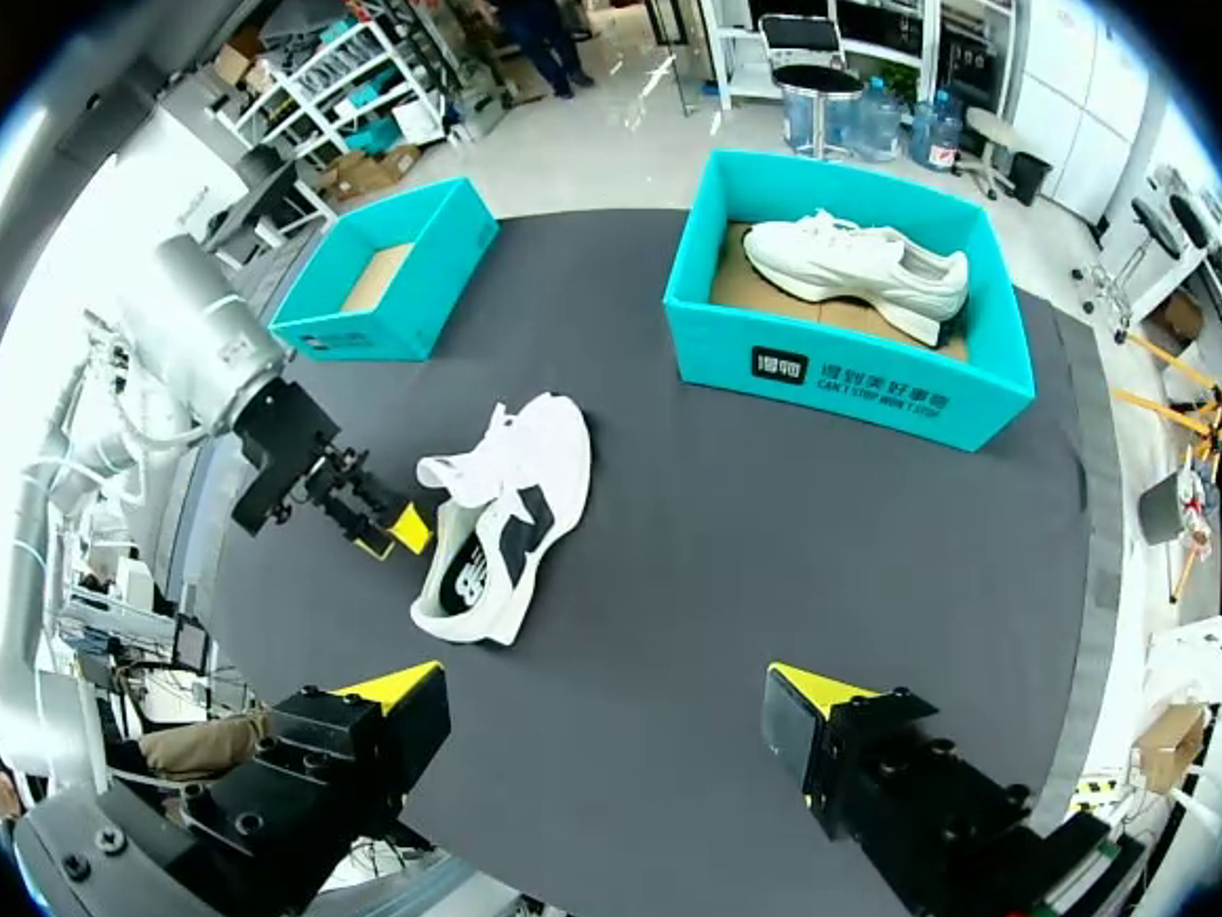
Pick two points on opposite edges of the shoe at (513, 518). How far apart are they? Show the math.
Physical span ≈ 15.3 cm
Opposite edges: (436, 514), (577, 523)
Span in pixels = √((577 - 436)² + (523 - 514)²) = 141 px
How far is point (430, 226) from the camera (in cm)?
52.5
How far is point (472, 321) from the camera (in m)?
0.62
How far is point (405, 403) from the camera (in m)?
0.61
